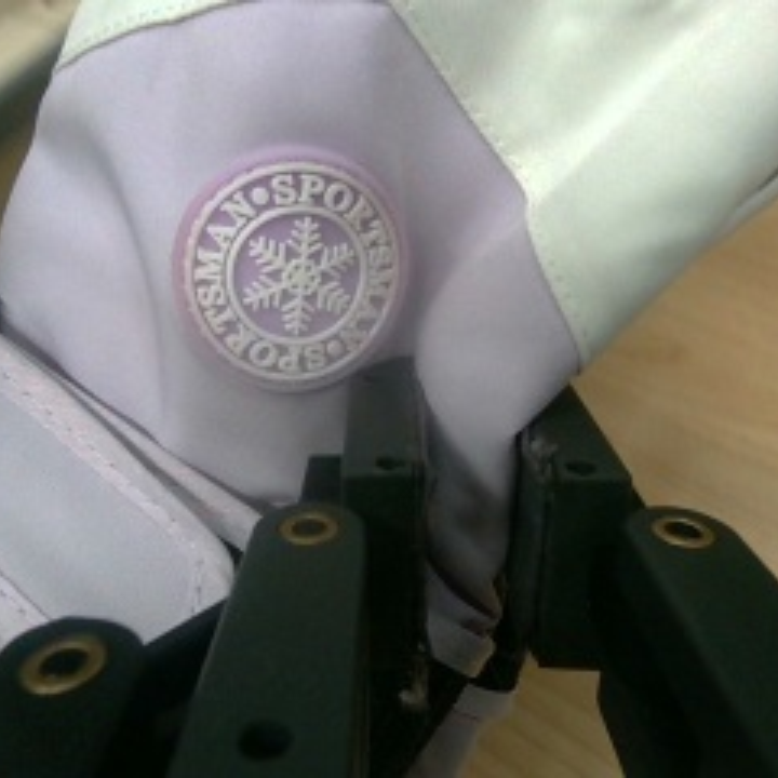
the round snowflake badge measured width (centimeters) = 2.6
